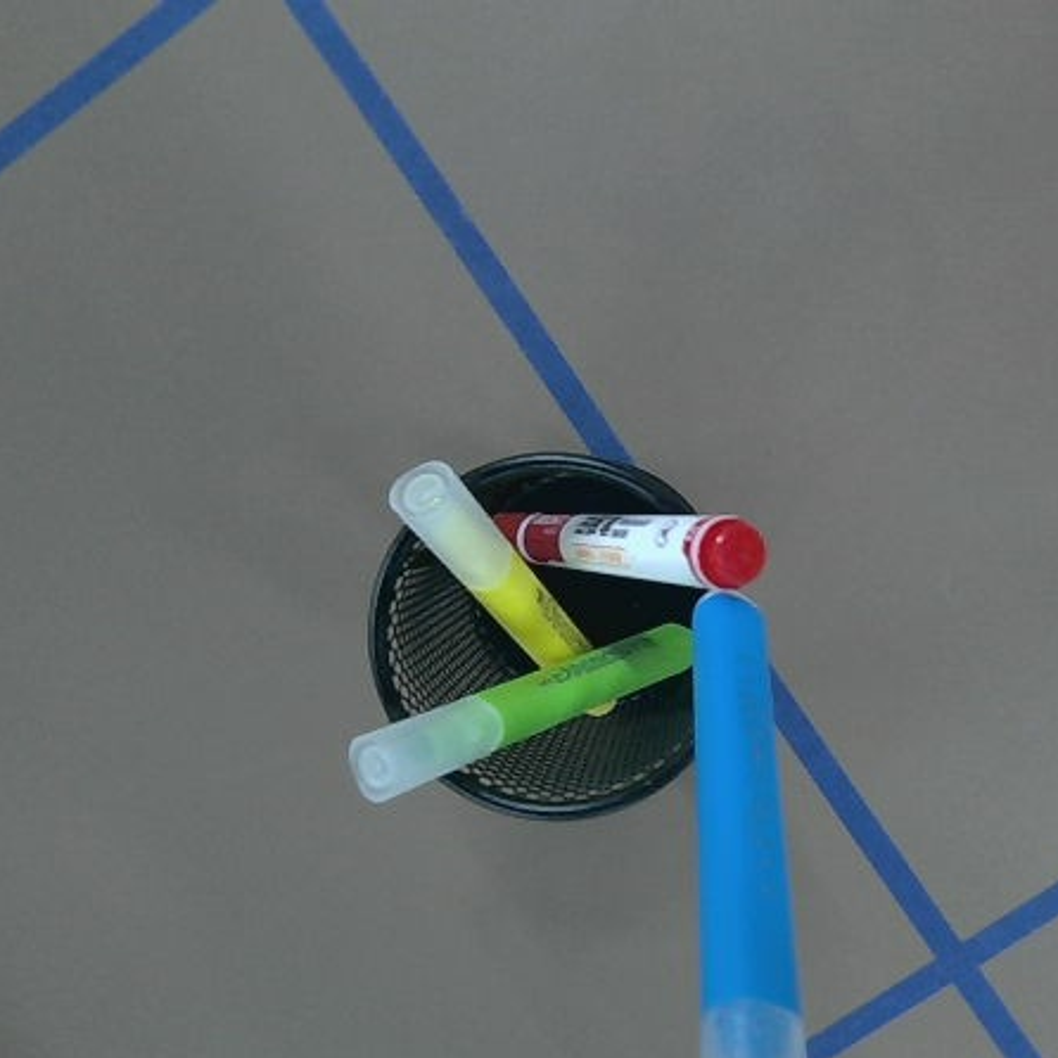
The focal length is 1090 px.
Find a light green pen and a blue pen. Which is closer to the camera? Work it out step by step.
Light green pen: pixel (459, 734), depth ≈ 25.9 cm
Blue pen: pixel (753, 1021), depth ≈ 14.7 cm
Comparison: 14.7 < 25.9
Answer: blue pen
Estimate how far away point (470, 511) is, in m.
0.249
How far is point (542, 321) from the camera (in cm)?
34.9
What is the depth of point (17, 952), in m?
0.378
